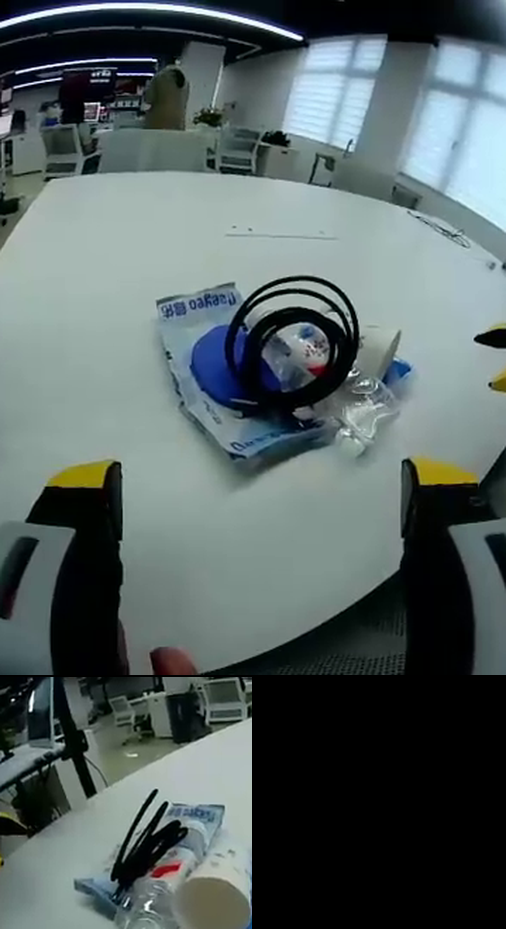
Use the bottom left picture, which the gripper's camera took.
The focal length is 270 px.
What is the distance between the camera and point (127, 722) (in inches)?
185.90

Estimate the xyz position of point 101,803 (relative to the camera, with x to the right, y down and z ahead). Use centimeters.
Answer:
(-5.4, 0.0, 61.4)

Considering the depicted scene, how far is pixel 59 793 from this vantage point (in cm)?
208.0

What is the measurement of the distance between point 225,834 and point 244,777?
0.208 metres

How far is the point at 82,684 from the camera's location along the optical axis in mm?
5281

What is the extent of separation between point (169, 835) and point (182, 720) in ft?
12.128

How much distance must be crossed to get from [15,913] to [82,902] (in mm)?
123

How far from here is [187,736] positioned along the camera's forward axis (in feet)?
12.216

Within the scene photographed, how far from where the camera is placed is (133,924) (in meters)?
0.235

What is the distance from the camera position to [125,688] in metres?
5.281

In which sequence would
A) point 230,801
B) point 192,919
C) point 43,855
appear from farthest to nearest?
point 43,855
point 230,801
point 192,919

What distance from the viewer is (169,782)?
0.597 m

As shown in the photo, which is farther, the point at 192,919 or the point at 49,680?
the point at 49,680

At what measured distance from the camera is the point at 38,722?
65.3 centimetres

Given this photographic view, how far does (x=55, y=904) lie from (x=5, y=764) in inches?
22.18

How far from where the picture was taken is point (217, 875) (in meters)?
0.195

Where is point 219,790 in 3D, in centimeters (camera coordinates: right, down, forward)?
(17.2, -2.6, 49.6)

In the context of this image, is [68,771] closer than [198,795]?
No

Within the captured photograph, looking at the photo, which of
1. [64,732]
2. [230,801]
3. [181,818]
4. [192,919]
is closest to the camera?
[192,919]

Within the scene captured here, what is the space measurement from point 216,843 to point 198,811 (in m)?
0.064

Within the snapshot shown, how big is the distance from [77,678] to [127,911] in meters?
5.744

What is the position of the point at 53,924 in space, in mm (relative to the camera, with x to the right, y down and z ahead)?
(-100, 144, 319)

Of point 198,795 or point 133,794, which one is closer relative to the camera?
point 198,795
